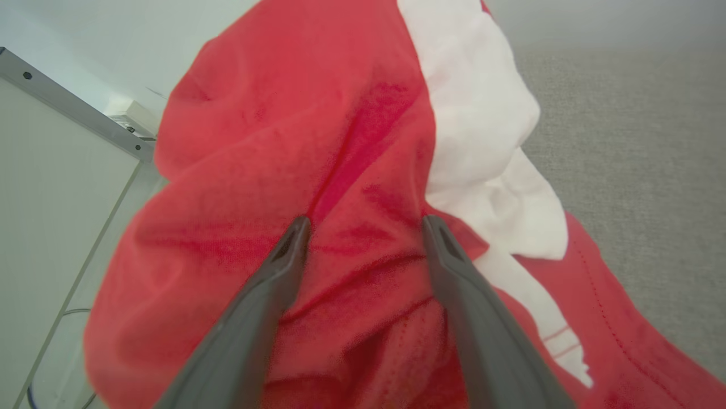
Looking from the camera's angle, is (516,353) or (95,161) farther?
(95,161)

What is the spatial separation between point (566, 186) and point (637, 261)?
4.8 centimetres

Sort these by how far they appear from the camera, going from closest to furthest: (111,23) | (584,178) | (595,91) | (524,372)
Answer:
1. (524,372)
2. (584,178)
3. (595,91)
4. (111,23)

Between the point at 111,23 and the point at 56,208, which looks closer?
the point at 111,23

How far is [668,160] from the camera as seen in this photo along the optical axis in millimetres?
142

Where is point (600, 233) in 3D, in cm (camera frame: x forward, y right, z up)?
(13.4, 11.8, -0.8)

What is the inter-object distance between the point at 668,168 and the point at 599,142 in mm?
36

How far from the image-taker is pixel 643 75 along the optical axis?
0.567 feet

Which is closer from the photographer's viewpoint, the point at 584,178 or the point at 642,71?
the point at 584,178

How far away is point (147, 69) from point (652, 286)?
0.696 metres

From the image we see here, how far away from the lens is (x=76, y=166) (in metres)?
0.551

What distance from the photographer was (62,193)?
0.542 m

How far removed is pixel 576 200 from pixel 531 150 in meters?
0.038

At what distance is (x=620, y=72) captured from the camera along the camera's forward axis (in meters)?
0.177

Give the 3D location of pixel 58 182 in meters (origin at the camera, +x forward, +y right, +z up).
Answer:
(0.538, -0.629, 0.071)

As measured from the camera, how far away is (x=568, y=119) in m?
0.167

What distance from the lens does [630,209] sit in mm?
136

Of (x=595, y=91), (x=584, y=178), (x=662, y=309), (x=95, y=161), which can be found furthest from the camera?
(x=95, y=161)

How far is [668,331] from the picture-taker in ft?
0.364

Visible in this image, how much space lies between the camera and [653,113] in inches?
6.21

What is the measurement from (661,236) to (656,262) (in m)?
0.015

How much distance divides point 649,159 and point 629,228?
0.046 m

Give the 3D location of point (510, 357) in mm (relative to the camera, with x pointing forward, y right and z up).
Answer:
(62, 34, -32)
